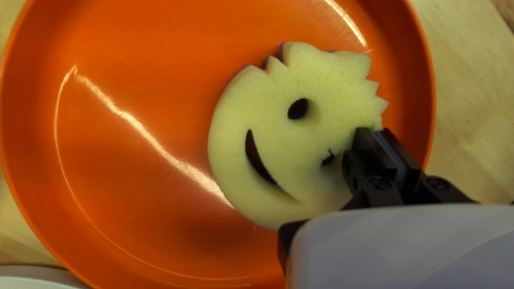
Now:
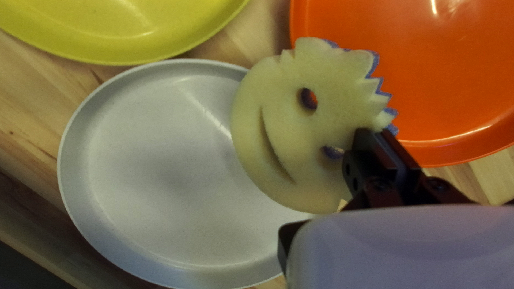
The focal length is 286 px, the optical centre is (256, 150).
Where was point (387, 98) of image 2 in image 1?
moved
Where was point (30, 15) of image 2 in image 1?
out of view
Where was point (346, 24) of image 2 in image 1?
[121, 187]
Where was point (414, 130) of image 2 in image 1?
[255, 266]
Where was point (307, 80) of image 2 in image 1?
moved
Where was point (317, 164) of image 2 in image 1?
moved
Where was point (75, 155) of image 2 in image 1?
out of view
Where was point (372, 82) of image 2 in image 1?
moved
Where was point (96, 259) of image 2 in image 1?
out of view
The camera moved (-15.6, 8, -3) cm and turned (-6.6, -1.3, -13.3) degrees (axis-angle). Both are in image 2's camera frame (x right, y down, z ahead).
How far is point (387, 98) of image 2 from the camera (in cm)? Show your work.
Match in image 1: it moved, so can't triangulate
Estimated depth ≈ 13.8 cm
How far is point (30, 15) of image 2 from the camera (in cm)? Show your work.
Match in image 1: out of view, so can't triangulate
Estimated depth ≈ 21.1 cm
